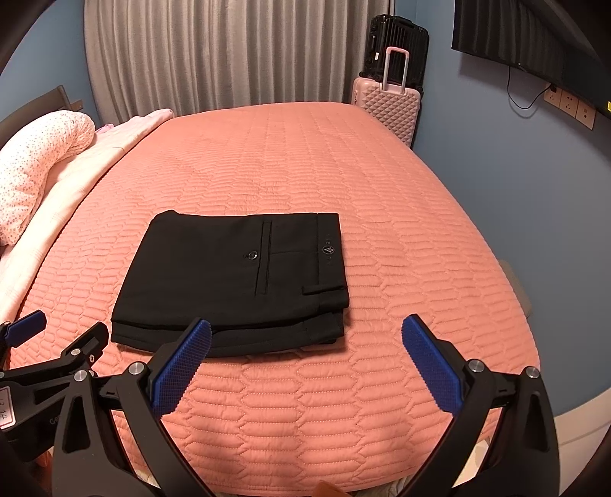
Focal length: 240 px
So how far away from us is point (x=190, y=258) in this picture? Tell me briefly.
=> About 315 mm from the camera.
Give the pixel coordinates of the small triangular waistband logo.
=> (x=327, y=250)
